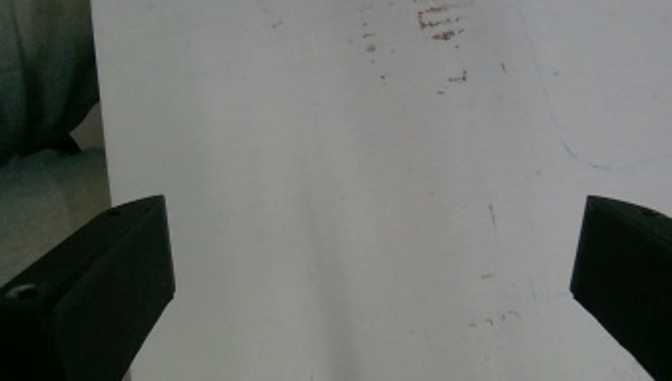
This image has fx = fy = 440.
* **Distance (the surface at <387, 310>, the smudges at <433, 0>):** 219mm.
* **depth excess of the smudges at <433, 0> over the surface at <192, 364>:** 60mm.
* **the surface at <583, 370> depth from viewpoint:** 269mm.
* **Distance (the surface at <535, 38>, the surface at <192, 364>):** 317mm.
* **camera range to the surface at <210, 104>:** 285mm.
